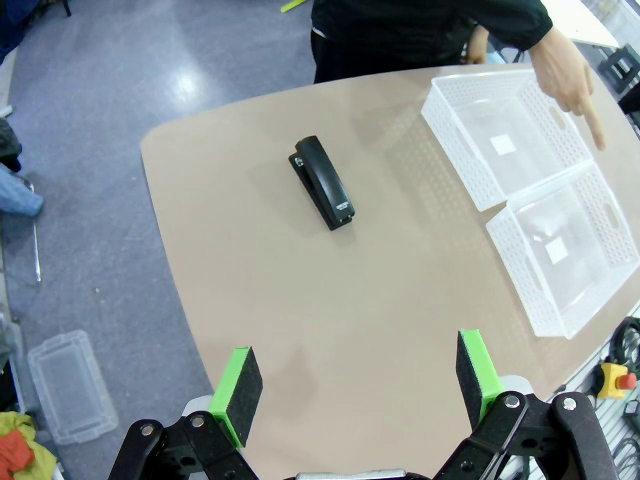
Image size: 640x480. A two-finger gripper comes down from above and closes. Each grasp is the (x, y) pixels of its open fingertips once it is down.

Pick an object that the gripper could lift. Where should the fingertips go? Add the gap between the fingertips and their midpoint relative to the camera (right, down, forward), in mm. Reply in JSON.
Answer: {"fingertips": [[297, 187], [343, 178]], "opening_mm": 62, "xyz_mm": [-1, -81, 459]}

